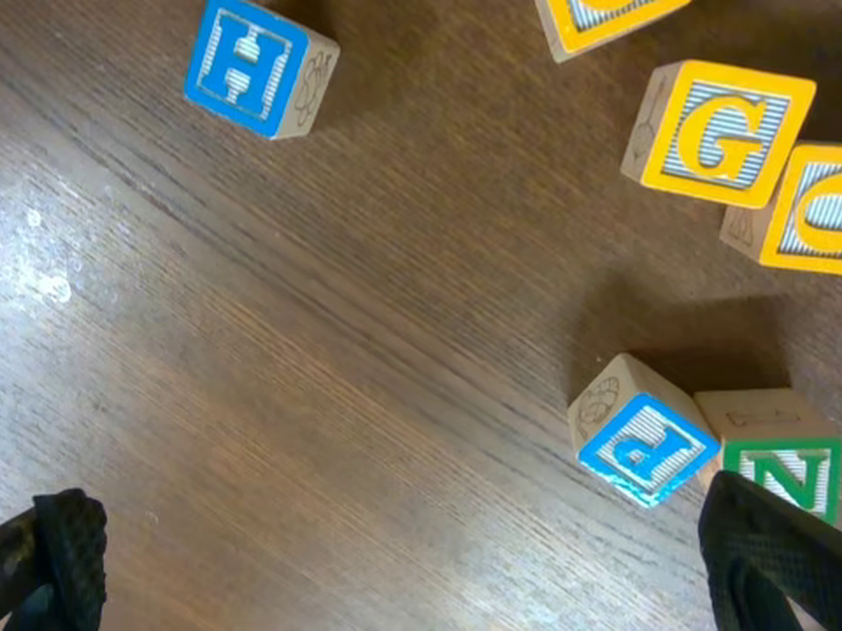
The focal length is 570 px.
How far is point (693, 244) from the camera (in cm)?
17.7
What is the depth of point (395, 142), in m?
0.19
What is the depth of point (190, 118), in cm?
19.8
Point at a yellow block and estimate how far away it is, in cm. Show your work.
Location: (830, 228)
Opposite edges: (821, 272), (834, 146)
Apparent size = sqrt((834 - 821)^2 + (272 - 146)^2) = 127 px
Actual size ≈ 3.1 cm
Depth = focal length * actual size / apparent size = 570 * 3.1 / 127 = 13.9 cm
